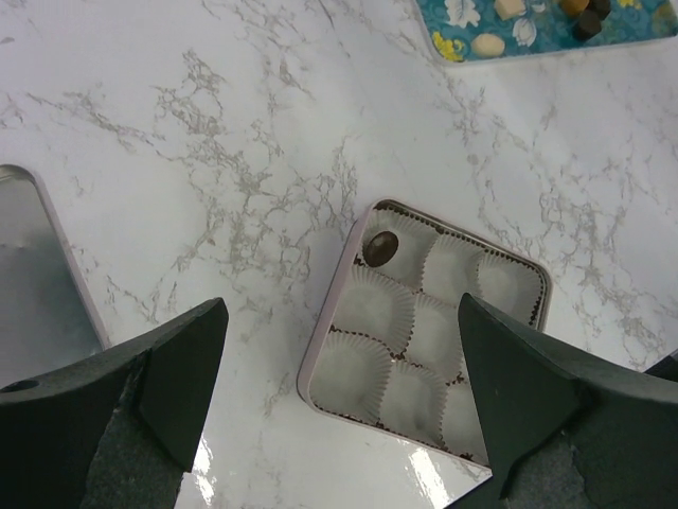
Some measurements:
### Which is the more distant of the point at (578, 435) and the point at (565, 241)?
the point at (565, 241)

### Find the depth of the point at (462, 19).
478 mm

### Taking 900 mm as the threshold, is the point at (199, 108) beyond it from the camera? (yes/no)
no

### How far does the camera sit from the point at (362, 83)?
434 mm

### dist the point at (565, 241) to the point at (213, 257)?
365 mm

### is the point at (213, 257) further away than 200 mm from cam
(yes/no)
yes

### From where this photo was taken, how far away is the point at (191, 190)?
369 mm

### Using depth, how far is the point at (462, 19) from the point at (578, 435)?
516 mm

